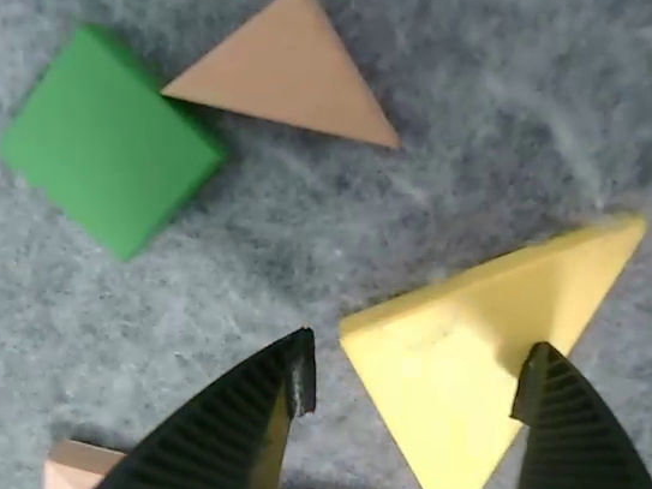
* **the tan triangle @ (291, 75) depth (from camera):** 10.3 cm
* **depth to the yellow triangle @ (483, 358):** 12.2 cm
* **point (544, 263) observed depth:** 11.2 cm
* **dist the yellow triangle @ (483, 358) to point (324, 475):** 6.3 cm
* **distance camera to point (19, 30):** 11.6 cm
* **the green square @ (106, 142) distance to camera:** 11.2 cm
